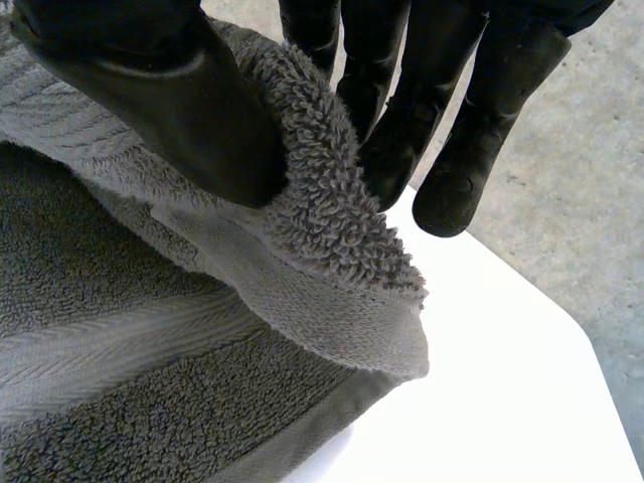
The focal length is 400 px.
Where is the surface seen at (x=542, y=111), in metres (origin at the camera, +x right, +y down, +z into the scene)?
(0.317, -0.179, 0.555)

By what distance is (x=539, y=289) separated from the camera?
627 mm

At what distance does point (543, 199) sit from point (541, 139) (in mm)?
89

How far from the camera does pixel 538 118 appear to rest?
1.835ft

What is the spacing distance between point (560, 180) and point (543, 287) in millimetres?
171

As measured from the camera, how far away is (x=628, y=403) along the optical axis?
62.0cm

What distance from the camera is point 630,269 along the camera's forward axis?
0.57 metres

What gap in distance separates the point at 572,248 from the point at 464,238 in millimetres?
156

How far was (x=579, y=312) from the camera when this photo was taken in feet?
2.02

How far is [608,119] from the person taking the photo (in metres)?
0.53

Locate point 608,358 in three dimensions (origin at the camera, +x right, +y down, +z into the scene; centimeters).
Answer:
(45.5, 18.9, 61.6)

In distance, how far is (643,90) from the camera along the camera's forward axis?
1.652ft

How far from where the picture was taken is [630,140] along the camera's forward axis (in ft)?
1.72

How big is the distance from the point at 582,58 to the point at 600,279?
31.5 centimetres

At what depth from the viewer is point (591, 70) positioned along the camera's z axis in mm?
519

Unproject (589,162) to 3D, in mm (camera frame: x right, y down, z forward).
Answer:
(379, -106, 550)

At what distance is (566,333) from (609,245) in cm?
14.6

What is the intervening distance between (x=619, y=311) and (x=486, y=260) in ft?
0.69
